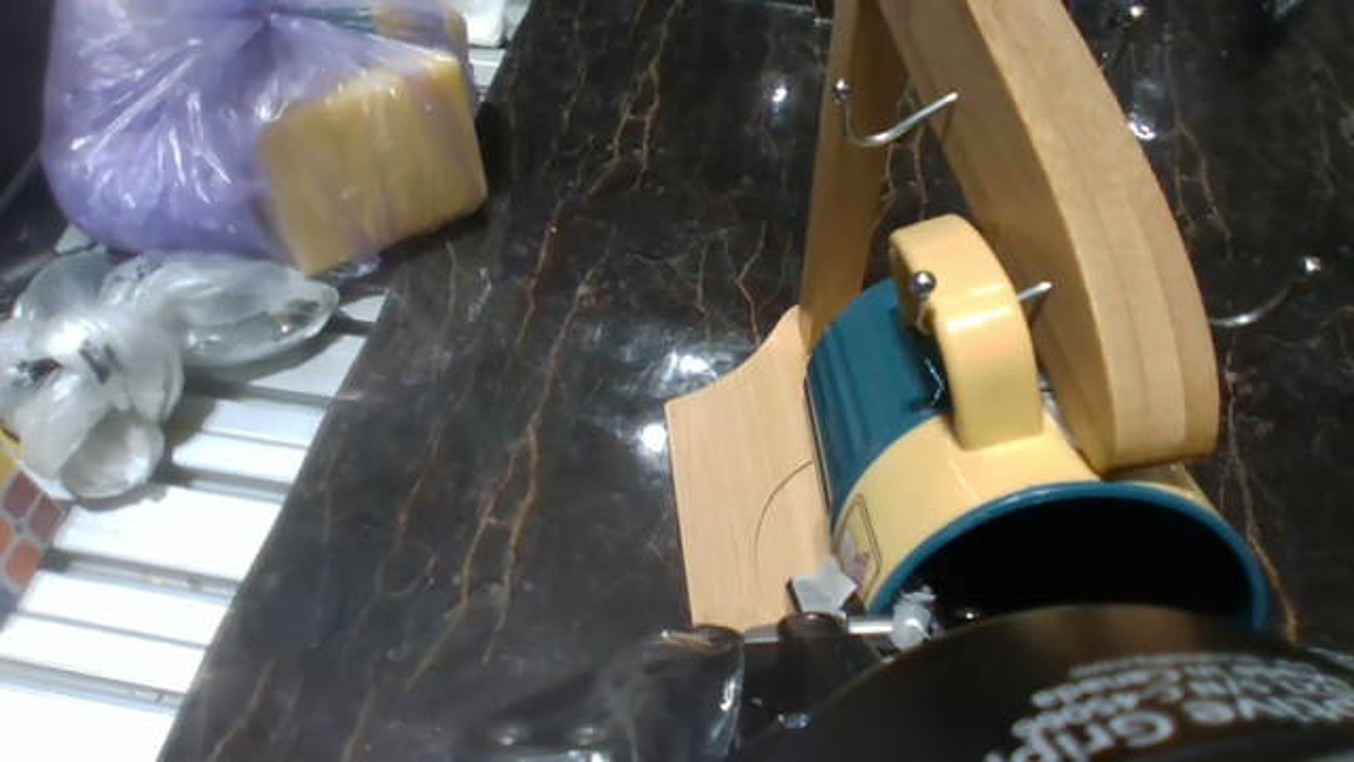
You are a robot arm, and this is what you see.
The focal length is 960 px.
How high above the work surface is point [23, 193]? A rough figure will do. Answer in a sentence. Its height is 4 cm.
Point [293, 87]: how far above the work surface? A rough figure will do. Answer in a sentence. Its height is 10 cm.
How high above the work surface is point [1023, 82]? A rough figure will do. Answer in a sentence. It's 22 cm up.
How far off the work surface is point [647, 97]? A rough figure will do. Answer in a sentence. It's 0 cm up.
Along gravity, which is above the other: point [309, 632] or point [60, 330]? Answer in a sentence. It's point [60, 330].
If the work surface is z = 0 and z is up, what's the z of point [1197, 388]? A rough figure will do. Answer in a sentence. It's 20 cm up.
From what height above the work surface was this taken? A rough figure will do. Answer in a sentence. The camera is at 34 cm.
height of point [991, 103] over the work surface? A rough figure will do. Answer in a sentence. It's 21 cm up.
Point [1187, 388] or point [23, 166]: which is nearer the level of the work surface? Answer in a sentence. Point [23, 166] is lower.
